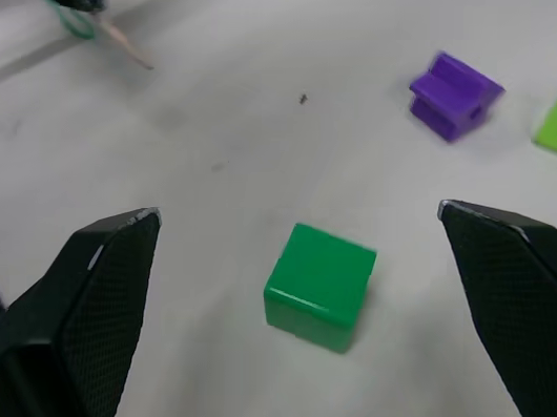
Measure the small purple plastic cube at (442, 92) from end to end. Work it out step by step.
Actual span ~ 3.6 cm
Edge pixels: (420, 78), (483, 119)
Apparent span = sqrt((483 - 420)**2 + (119 - 78)**2) = 75 px
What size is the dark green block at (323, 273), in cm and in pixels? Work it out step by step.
Actual span ~ 3.7 cm
Edge pixels: (299, 337), (337, 238)
Apparent span = sqrt((337 - 299)**2 + (337 - 238)**2) = 106 px
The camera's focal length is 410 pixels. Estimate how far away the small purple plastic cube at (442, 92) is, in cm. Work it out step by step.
Distance from the camera = focal length * actual span / apparent span = 410 * 3.6 / 75 = 19.7 cm
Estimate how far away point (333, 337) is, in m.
0.131
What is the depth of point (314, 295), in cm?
12.6
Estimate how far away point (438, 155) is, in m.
0.192
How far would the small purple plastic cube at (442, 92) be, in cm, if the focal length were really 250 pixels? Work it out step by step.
Distance from the camera = focal length * actual span / apparent span = 250 * 3.6 / 75 = 12.0 cm
